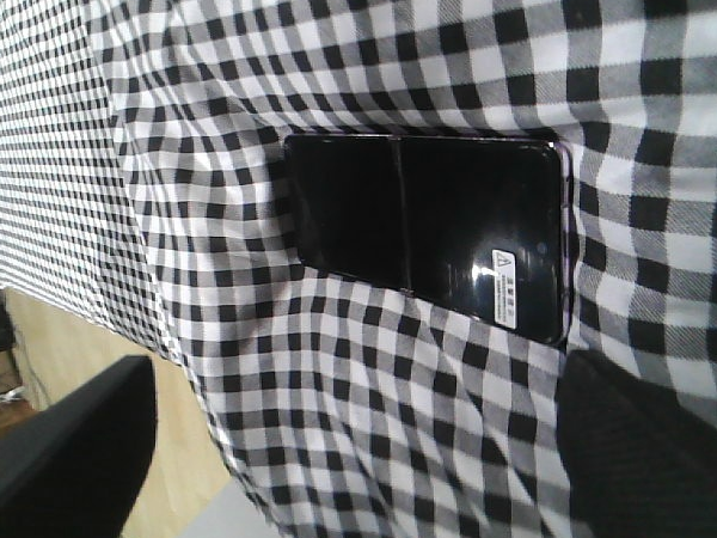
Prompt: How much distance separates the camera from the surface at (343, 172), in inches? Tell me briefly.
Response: Somewhere near 11.2 inches.

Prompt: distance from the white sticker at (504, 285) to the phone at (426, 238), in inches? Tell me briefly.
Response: Approximately 1.7 inches.

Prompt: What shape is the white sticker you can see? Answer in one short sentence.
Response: The white sticker is rectangular.

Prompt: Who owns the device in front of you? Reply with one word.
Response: Unknown

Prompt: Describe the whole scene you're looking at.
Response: A dark, glossy device that looks like a foldable phone lies on a wrinkled black-and-white checked cloth, with a small white label on its surface. Two dark gripper fingers reach in from the lower left and lower right. A light wood-coloured surface shows past the edge of the cloth at the lower left.

